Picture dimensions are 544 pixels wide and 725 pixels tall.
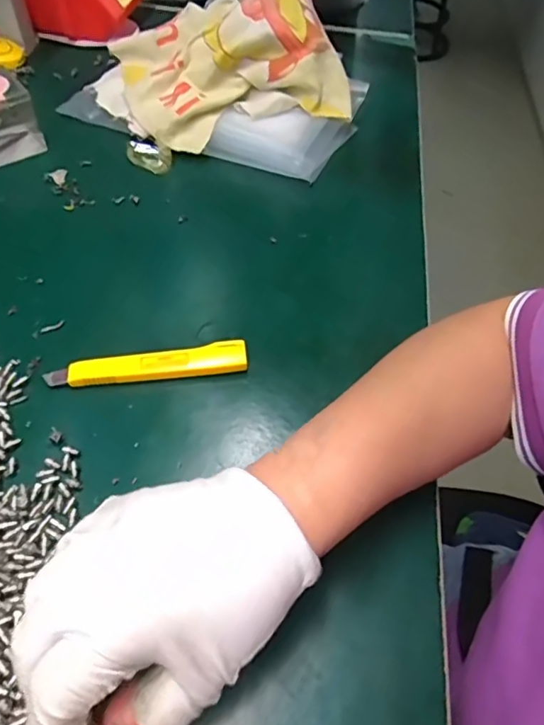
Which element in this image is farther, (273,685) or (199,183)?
(199,183)

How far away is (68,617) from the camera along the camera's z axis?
0.636 ft

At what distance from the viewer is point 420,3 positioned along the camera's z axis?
91.36 inches

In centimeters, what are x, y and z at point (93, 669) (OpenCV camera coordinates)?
(-5.9, 10.3, 18.7)

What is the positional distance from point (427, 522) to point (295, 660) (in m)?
0.105

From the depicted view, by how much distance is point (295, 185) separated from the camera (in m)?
0.476

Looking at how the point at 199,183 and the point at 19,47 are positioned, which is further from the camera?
the point at 19,47

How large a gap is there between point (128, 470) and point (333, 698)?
0.534ft

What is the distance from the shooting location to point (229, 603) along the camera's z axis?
0.681 feet

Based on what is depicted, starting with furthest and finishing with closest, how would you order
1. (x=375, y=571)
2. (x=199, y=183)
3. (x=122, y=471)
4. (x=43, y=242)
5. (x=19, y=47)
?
(x=19, y=47) → (x=199, y=183) → (x=43, y=242) → (x=122, y=471) → (x=375, y=571)

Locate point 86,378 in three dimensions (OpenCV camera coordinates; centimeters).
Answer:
(-11.7, 1.0, 35.2)

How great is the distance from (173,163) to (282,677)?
0.411m

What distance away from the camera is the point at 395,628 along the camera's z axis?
27.3 cm

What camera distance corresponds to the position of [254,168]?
0.483 m

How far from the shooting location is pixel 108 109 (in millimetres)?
514

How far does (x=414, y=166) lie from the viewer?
0.536 metres

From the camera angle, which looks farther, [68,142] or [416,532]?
[68,142]

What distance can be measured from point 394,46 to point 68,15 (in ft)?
1.241

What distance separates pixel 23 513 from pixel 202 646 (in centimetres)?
15.3

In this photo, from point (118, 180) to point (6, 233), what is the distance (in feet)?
0.343

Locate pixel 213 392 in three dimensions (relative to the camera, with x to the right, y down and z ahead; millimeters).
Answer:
(-37, 19, 356)

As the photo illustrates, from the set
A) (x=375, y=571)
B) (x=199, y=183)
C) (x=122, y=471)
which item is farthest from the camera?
(x=199, y=183)

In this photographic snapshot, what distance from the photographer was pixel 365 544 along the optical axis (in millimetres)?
299
